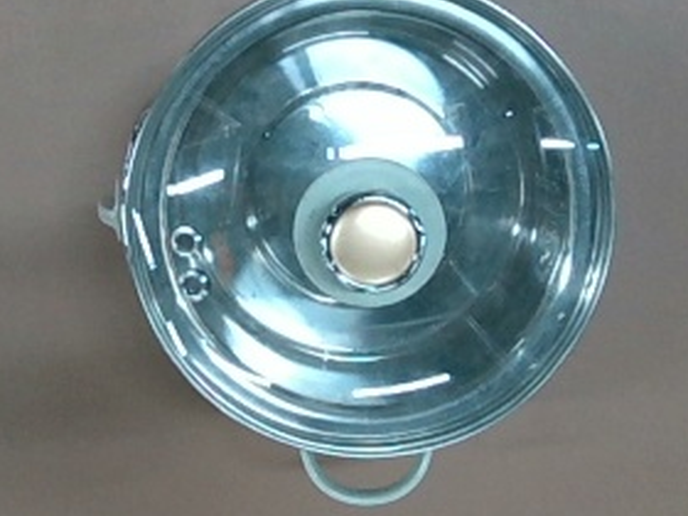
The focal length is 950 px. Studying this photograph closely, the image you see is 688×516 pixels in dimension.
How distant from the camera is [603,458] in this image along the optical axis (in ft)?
2.087

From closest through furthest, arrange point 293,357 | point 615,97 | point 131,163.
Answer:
point 131,163 < point 293,357 < point 615,97

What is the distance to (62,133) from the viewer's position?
1.920 ft

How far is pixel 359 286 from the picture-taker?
0.425m

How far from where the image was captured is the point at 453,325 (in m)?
0.544

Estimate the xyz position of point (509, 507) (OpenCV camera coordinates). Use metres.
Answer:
(0.108, 0.164, 0.640)

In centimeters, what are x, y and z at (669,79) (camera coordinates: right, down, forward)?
(20.0, -11.0, 59.1)

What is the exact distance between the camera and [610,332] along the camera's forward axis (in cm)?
62.0

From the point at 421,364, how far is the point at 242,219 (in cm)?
13.0

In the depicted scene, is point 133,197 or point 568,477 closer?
point 133,197

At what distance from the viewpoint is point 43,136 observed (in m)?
0.585

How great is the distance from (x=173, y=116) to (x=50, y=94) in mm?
152

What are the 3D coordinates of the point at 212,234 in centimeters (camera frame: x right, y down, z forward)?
(-7.0, -1.3, 49.8)

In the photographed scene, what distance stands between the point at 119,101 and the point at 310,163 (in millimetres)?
132

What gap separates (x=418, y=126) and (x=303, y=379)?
15.9cm

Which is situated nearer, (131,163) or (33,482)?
(131,163)

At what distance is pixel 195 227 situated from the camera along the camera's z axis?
0.484m

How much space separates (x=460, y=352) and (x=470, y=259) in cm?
5.2

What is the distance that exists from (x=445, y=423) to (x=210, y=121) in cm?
20.0

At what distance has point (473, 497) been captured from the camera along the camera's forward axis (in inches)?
25.13

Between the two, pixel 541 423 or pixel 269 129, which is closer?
pixel 269 129

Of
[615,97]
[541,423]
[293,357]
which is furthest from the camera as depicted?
[541,423]

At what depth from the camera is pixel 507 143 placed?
522mm
